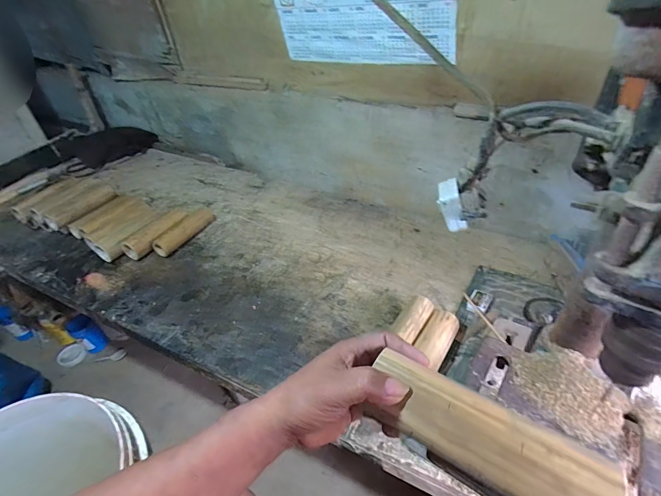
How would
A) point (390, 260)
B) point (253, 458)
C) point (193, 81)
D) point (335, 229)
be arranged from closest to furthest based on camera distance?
point (253, 458) < point (390, 260) < point (335, 229) < point (193, 81)

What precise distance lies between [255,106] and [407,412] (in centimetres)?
104.4

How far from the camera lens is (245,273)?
0.852 m

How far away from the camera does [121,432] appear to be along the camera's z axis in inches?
24.36

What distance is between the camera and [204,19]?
3.586ft

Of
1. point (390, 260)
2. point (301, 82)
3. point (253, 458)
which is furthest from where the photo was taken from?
point (301, 82)

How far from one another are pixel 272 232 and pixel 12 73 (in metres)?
1.861

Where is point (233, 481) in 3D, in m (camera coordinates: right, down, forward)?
(-0.083, 0.199, 0.303)

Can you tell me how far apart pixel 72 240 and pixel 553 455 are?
1.152 meters

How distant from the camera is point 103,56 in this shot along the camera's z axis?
4.317ft

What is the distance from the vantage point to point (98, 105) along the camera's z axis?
4.743ft

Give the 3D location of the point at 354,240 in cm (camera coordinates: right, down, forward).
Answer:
(6.3, -2.0, 94.1)

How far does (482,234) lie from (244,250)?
63.6cm

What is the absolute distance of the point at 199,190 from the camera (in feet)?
3.871

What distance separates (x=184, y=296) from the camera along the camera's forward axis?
2.623 feet

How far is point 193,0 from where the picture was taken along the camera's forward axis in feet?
3.555

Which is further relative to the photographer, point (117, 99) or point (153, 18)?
point (117, 99)

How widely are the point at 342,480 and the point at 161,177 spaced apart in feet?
3.718

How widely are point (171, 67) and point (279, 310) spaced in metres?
0.997

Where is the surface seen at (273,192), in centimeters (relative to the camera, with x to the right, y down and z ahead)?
(-19.0, -18.4, 117.8)

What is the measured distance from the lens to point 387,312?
2.415ft

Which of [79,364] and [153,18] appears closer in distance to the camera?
[153,18]
